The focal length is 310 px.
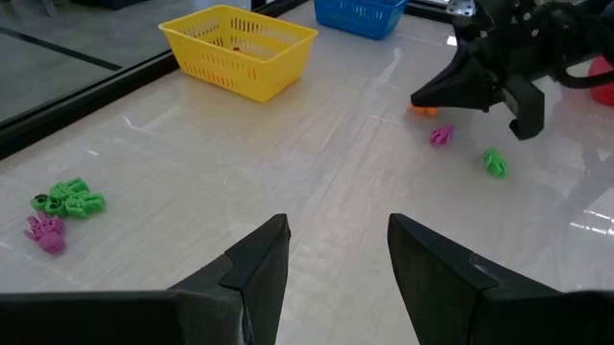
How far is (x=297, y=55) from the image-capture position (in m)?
0.37

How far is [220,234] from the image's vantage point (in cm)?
24.0

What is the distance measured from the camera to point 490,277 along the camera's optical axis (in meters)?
0.06

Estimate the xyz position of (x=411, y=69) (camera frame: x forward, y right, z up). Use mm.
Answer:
(480, 157, 164)

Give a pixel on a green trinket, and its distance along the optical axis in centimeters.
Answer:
(494, 162), 31.4 centimeters

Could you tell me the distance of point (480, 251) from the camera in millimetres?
249

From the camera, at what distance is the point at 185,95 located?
36.9 centimetres

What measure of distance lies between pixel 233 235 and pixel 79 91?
0.25 meters

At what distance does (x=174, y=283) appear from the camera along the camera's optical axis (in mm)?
210

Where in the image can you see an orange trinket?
[426,109]

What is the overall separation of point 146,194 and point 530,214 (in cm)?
34.2

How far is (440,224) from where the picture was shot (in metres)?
0.27

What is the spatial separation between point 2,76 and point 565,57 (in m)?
2.56

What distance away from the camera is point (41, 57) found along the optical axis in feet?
6.56

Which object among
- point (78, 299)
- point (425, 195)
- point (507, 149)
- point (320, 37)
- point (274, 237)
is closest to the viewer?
point (78, 299)

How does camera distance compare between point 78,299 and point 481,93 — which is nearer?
point 78,299

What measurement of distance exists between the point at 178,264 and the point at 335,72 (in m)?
0.34

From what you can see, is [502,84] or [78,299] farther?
[502,84]

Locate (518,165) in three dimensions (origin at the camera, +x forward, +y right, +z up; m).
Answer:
(0.335, 0.227, 0.010)
